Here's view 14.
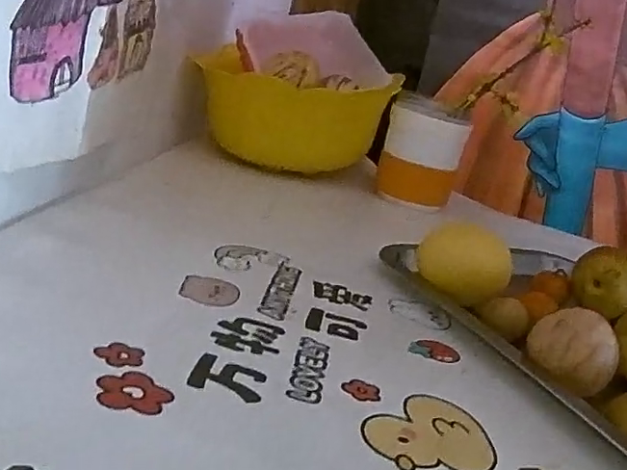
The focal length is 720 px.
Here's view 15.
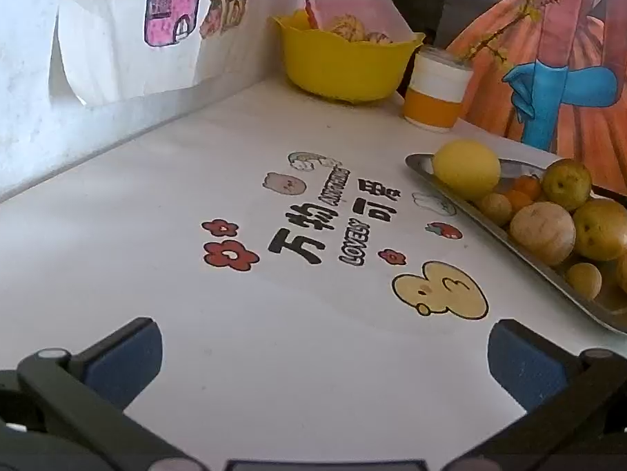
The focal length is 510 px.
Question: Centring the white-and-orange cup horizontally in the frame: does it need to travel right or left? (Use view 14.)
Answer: left

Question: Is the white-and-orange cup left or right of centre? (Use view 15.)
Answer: right

